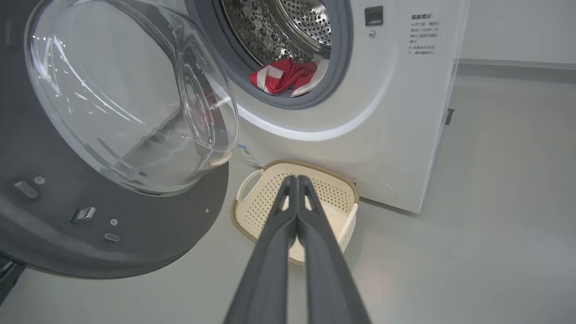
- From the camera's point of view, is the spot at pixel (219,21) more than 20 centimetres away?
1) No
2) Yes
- 2) Yes
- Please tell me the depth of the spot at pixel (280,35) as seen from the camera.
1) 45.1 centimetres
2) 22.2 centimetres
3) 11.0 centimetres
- 1) 45.1 centimetres
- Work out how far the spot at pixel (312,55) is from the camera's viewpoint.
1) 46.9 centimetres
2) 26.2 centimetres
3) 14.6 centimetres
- 1) 46.9 centimetres
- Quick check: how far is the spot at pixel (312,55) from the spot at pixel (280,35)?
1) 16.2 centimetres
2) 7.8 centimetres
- 2) 7.8 centimetres
